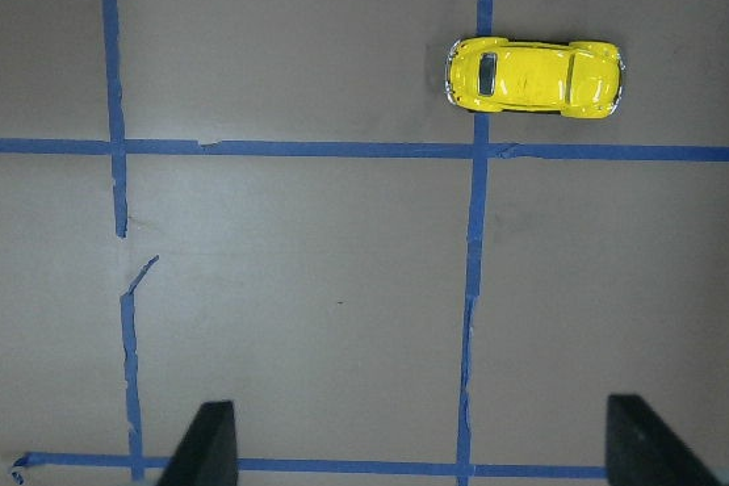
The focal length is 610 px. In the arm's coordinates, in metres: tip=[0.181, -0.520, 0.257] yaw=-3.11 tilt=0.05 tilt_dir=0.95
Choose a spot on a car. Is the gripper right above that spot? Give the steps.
Car: at (493, 72)
Spot straight below the gripper: (401, 223)
Error right in the picture: about 0.056 m
Error up in the picture: about 0.100 m
Picture right, in the arm's axes = (cos(yaw), sin(yaw)) = (cos(-3.11), sin(-3.11)) = (-1.000, -0.032)
Picture up, in the arm's axes = (-sin(yaw), cos(yaw)) = (0.032, -1.000)
Move = error right * picture right + error up * picture up = 0.056 * (-1.000, -0.032) + 0.100 * (0.032, -1.000) = (-0.053, -0.102) m
Target = tip + move = (0.181, -0.520) + (-0.053, -0.102) = (0.128, -0.622) m
Distance to move = sqrt((-0.053)^2 + (-0.102)^2) = 0.115 m
Lined up (within 0.02 m)? 0.115 >= 0.02, so no
